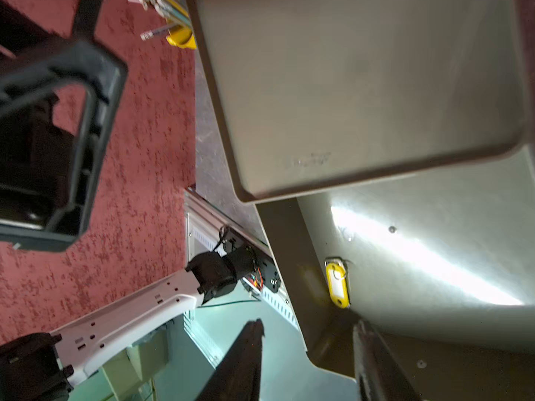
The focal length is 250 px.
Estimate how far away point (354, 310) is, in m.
0.262
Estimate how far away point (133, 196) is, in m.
0.649
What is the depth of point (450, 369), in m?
0.182
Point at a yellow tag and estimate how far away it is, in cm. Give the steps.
Location: (336, 274)
Edges: (334, 258), (339, 307)
Size in pixels = √((339 - 334)² + (307 - 258)²) = 49 px
Actual size ≈ 5.4 cm
Depth = focal length · actual size / size in pixels = 250 · 5.4 / 49 = 27.6 cm
